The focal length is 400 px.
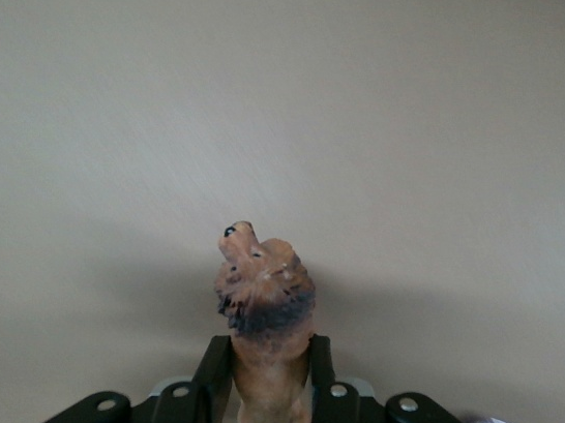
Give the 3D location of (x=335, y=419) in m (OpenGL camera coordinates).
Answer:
(0.014, -0.053, -0.102)

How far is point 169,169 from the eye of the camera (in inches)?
8.19

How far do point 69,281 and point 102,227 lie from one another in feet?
0.10

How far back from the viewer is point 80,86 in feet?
0.68

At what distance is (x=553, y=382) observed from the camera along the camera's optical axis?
21.7 centimetres

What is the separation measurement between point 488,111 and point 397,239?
90 mm

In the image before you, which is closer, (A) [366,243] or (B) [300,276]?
(B) [300,276]

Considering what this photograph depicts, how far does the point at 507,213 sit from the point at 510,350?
0.07 m

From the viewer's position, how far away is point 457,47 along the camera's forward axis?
220mm

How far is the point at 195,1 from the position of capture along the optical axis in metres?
0.21

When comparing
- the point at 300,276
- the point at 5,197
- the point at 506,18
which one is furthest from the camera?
the point at 506,18

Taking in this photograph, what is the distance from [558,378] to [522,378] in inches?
0.85

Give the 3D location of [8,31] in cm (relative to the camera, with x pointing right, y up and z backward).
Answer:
(-13.9, 9.1, -20.5)

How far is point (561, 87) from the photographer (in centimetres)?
22.3

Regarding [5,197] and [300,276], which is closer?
[300,276]

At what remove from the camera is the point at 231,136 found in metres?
0.21

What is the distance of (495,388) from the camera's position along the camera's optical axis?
0.21 metres

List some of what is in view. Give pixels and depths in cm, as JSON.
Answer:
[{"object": "lion statue", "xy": [265, 314], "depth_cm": 12.5}]
